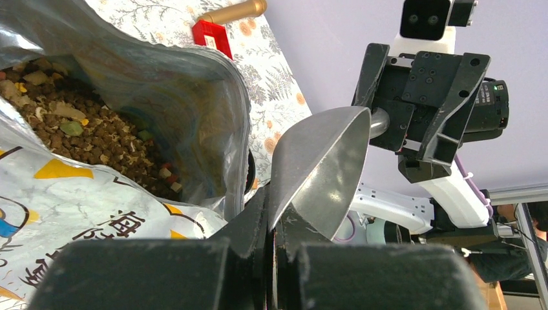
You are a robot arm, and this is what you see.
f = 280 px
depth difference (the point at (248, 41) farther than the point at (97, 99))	41.8cm
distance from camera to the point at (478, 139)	33.1cm
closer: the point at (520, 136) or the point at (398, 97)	the point at (398, 97)
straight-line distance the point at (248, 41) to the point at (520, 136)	68.7cm
